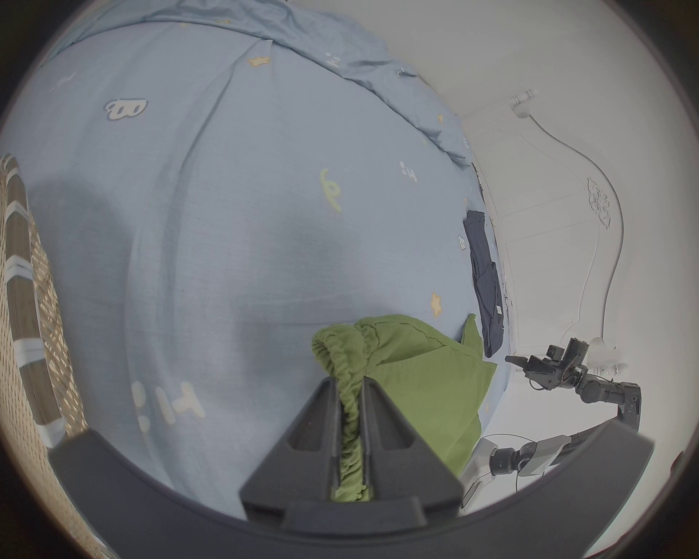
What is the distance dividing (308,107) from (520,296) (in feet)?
3.323

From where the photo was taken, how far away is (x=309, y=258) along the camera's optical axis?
16.2cm

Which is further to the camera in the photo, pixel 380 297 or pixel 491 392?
pixel 491 392

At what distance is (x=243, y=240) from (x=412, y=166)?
347 millimetres

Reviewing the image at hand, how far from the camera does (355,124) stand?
0.801 feet

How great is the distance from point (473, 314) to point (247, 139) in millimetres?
487

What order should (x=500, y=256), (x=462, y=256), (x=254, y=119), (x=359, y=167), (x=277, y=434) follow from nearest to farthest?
(x=277, y=434), (x=254, y=119), (x=359, y=167), (x=462, y=256), (x=500, y=256)

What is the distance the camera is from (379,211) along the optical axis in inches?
9.21

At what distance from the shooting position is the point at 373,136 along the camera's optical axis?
267 mm

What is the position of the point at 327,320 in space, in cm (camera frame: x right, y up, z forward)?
(-1.9, -3.5, 16.2)

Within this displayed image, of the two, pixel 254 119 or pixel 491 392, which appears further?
pixel 491 392

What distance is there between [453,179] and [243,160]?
0.581 m

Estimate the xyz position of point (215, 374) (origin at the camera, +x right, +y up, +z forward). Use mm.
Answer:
(-89, -63, 101)

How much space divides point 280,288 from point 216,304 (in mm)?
48

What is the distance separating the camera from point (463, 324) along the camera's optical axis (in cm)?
34.5

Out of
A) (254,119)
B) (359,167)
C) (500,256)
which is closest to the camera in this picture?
(254,119)

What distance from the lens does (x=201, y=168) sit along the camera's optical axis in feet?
0.370

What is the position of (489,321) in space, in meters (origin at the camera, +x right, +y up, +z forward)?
(0.396, -0.119, 0.454)

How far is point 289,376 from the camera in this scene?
13.2 centimetres

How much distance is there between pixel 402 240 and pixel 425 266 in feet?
0.202

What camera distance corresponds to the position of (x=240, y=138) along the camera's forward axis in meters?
0.135

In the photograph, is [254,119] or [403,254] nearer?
[254,119]

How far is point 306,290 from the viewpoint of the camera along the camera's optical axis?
15.5 cm
